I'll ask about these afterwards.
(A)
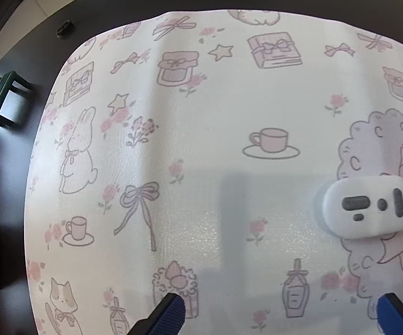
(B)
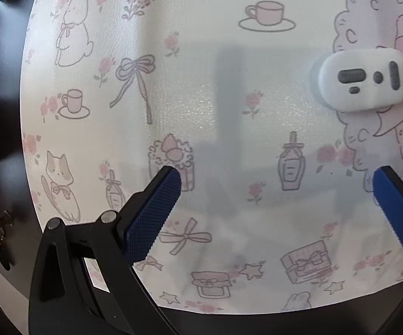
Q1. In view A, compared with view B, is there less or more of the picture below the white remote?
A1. less

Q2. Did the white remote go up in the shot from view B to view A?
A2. no

